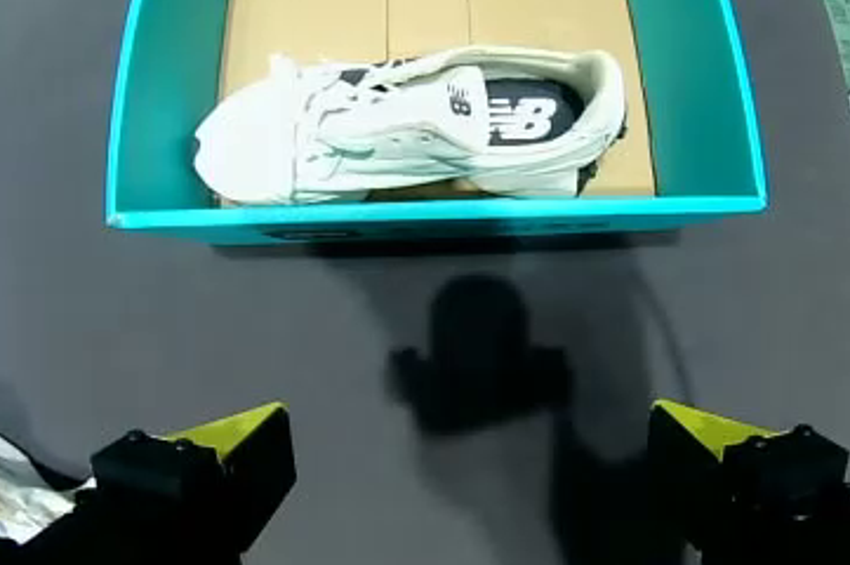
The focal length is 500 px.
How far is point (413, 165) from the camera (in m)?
0.28
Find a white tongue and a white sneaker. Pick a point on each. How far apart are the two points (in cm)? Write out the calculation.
White tongue: at (446, 104), depth ≈ 28.5 cm
White sneaker: at (519, 121), depth ≈ 33.3 cm
Offset in the image plane ≈ 4.7 cm
Depth offset = 33.3 − 28.5 = 4.8 cm
Distance = √(offset in the image plane² + depth offset²) = √(4.7² + 4.8²) = 6.7 cm
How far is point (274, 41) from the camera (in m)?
0.37
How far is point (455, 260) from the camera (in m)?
0.37
